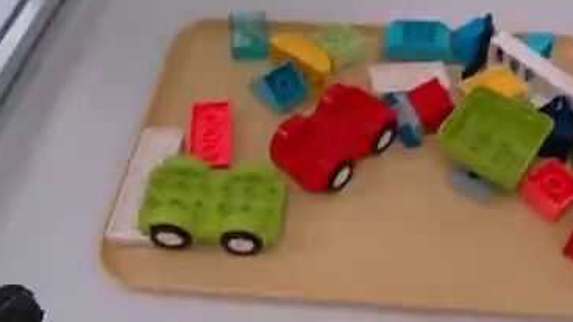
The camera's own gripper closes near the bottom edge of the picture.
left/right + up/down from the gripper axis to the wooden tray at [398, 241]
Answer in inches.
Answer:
right by 1.8 and down by 8.1
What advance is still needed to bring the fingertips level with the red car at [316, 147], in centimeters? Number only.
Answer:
31.4
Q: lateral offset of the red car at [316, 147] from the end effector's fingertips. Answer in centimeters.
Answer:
left by 1.2
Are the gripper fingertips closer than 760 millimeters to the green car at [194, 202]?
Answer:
Yes.
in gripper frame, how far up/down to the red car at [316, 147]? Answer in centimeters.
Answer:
down by 15.9
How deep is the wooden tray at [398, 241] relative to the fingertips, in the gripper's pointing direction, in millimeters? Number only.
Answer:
268
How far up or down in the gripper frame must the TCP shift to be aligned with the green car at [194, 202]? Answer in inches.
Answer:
down by 7.0
